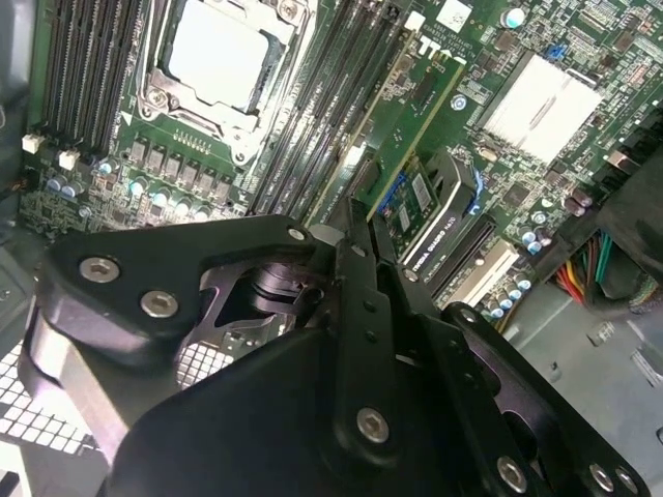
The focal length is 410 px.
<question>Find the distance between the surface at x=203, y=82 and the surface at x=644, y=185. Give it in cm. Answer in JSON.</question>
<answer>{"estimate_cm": 22.6}</answer>
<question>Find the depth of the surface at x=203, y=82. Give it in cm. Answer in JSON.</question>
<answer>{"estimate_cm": 21.1}</answer>
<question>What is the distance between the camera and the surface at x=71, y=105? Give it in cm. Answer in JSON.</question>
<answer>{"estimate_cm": 22.4}</answer>
